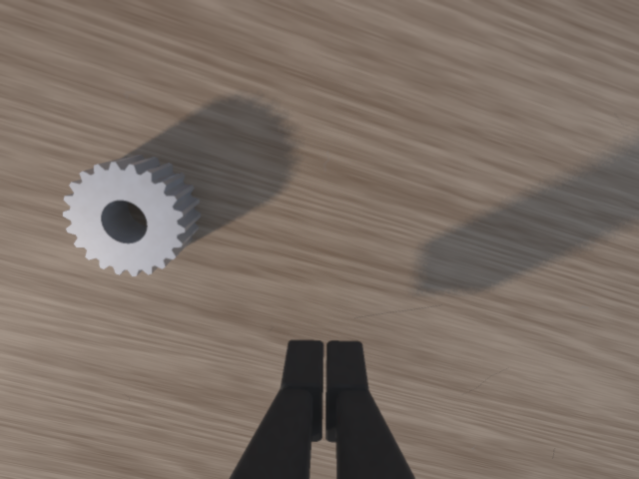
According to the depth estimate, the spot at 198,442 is 12.6 centimeters from the camera.
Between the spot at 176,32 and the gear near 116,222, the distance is 4.7 centimeters.
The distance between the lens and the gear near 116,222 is 9.2 centimeters.
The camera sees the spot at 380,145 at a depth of 9.4 centimeters.
